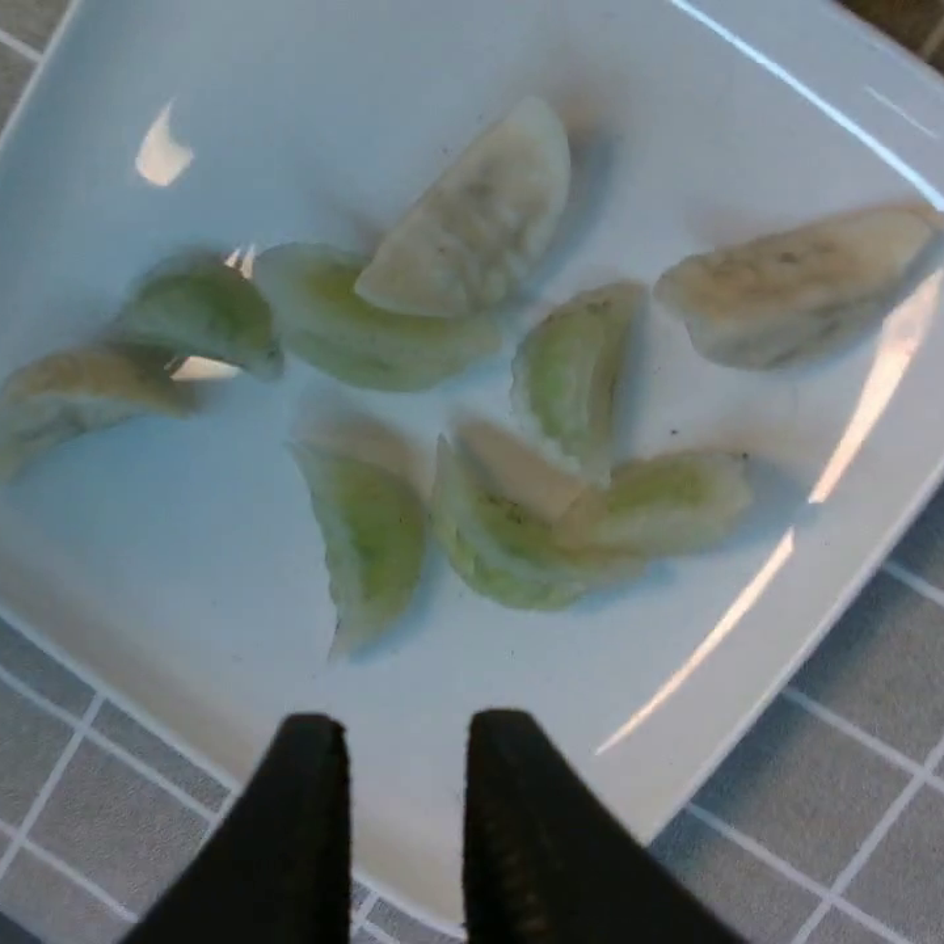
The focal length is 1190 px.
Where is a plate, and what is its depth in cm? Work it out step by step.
Pixel: (235, 126)
Endpoints: (54, 51), (839, 612)
Size in the image = √((839 - 54)² + (612 - 51)²) = 965 px
Actual size ≈ 24.5 cm
Distance from the camera = focal length × actual size / size in the image = 1190 × 24.5 / 965 = 30.2 cm
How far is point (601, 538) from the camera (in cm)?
29.5
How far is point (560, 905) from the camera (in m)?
0.080
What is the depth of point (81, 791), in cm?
35.5
